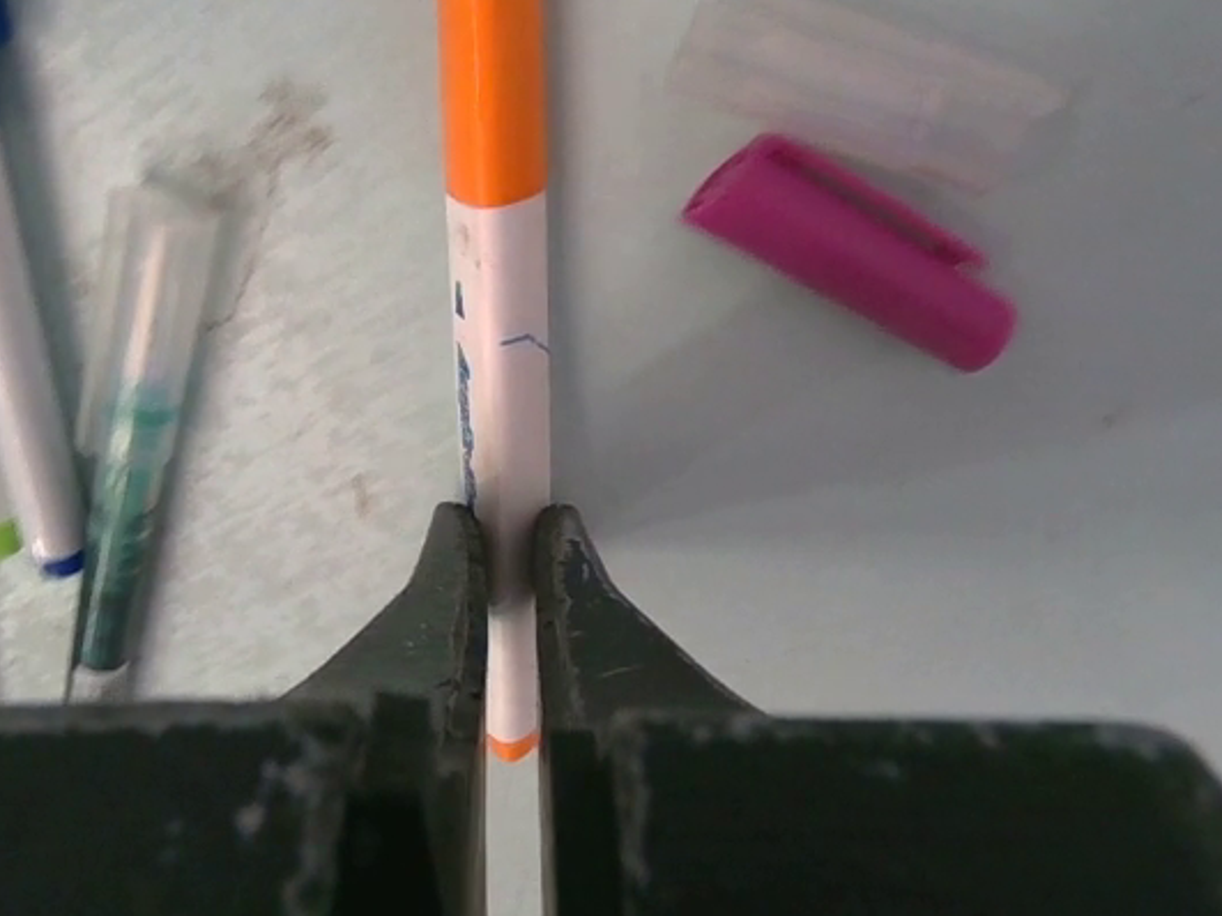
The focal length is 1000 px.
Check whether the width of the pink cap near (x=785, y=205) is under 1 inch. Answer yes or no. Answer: yes
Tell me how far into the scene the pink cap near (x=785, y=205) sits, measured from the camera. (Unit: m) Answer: 0.116 meters
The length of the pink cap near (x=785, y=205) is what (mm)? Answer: 40 millimeters
